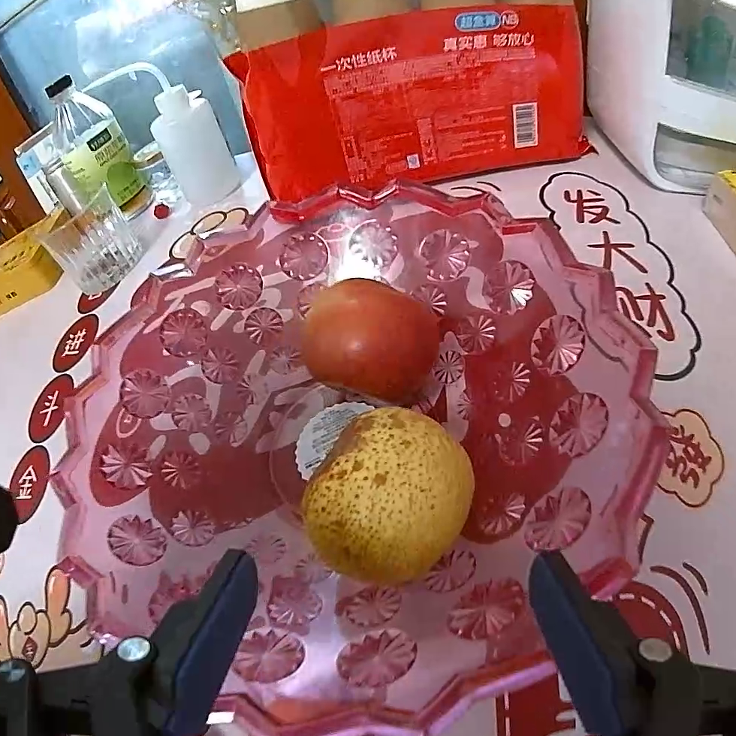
estimated width of the speckled yellow pear seen at (388, 494): 5.7 centimeters
closer: the speckled yellow pear seen at (388, 494) or the red apple seen at (371, 339): the speckled yellow pear
